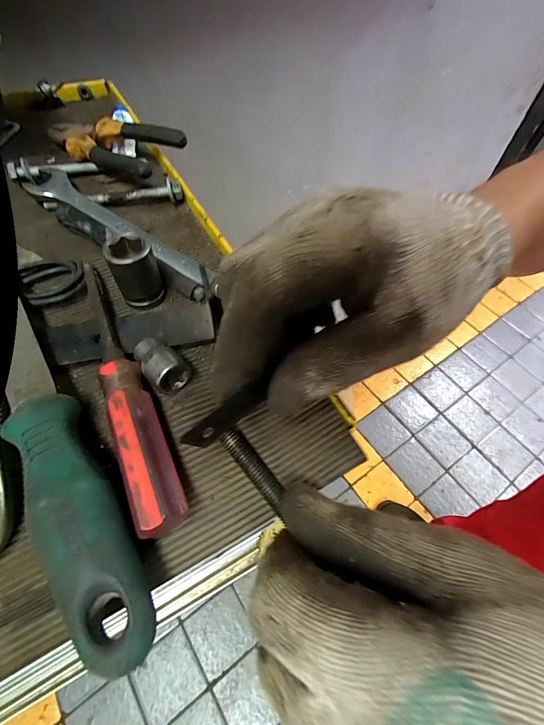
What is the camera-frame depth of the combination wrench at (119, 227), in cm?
22.9
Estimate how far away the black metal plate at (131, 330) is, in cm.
19.3
